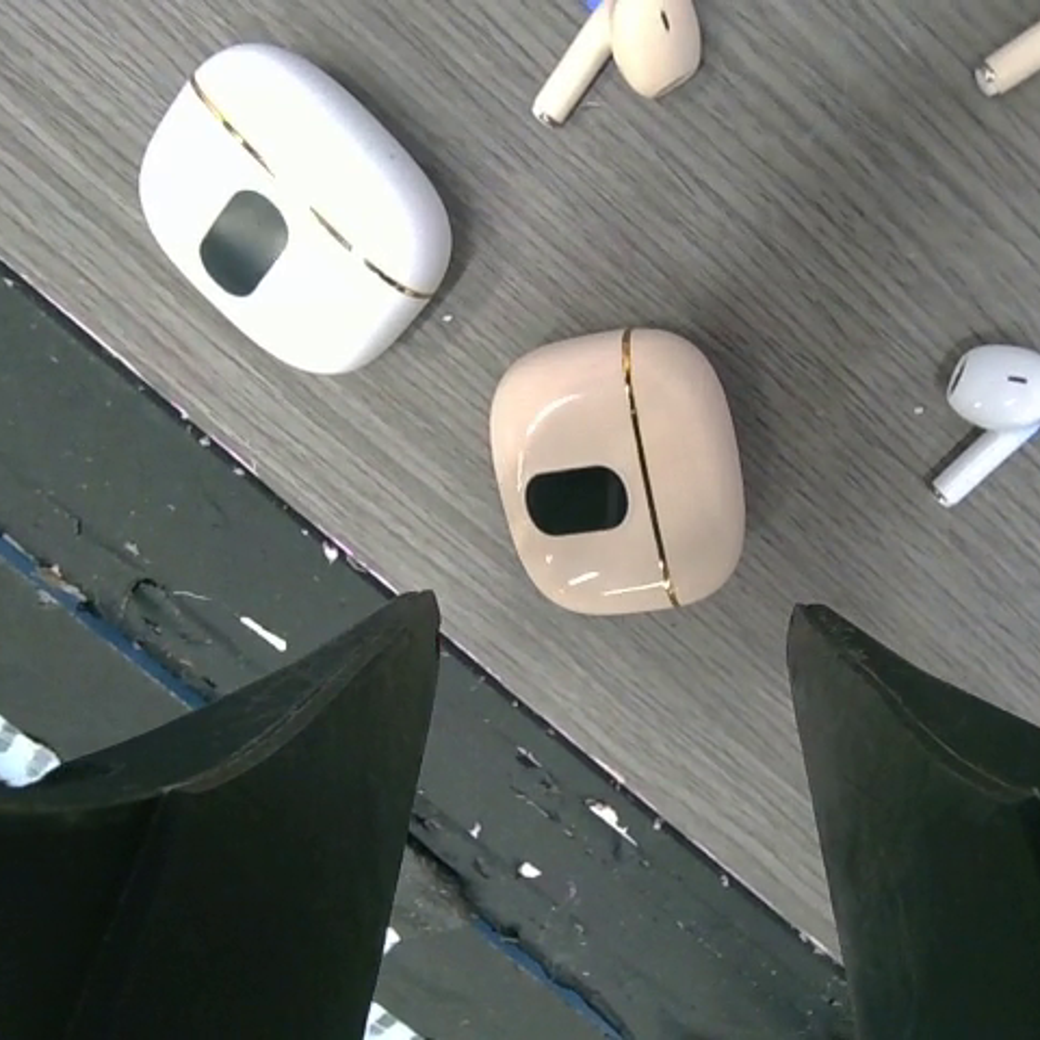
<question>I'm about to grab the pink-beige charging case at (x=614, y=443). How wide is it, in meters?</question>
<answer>roughly 0.043 m</answer>
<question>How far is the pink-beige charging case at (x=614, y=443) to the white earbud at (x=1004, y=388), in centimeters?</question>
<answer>roughly 6.7 cm</answer>
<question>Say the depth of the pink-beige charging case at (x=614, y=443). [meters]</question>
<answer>roughly 0.145 m</answer>
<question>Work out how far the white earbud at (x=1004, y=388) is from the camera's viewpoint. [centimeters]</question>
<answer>roughly 14.4 cm</answer>
